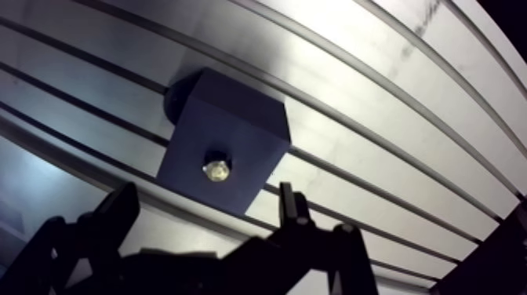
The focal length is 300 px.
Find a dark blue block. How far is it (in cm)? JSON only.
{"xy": [229, 120], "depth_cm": 19.1}
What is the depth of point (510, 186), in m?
0.319
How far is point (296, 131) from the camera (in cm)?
27.3
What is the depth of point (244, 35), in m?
0.227
